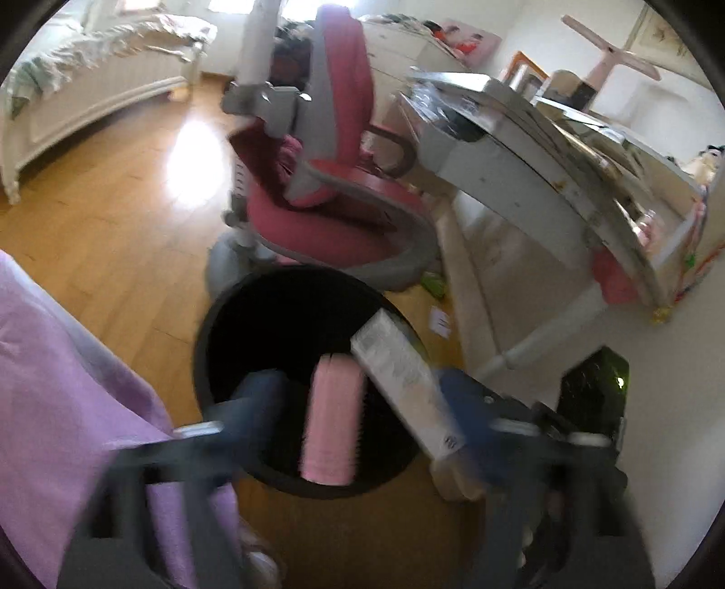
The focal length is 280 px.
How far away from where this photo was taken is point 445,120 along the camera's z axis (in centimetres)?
30.7

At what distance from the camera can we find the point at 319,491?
7.93 inches

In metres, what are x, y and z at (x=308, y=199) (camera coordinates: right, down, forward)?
(-0.082, -0.178, 0.456)

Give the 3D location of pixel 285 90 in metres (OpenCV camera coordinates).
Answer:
(-0.118, -0.351, 0.355)

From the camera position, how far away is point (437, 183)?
950 mm

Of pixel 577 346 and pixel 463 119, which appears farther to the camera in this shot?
pixel 577 346

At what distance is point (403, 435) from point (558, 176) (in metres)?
0.348

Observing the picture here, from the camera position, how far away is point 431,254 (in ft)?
1.323

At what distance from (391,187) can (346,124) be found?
0.111 meters

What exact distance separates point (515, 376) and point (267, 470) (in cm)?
53.5

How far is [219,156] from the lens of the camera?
124.8 cm

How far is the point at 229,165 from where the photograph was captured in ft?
4.037

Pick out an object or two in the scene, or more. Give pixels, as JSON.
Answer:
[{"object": "wooden floor", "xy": [113, 253]}]

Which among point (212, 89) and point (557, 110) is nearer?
point (557, 110)

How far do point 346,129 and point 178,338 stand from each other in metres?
0.659

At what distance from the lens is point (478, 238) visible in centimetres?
109.9

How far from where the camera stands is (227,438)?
0.224 feet
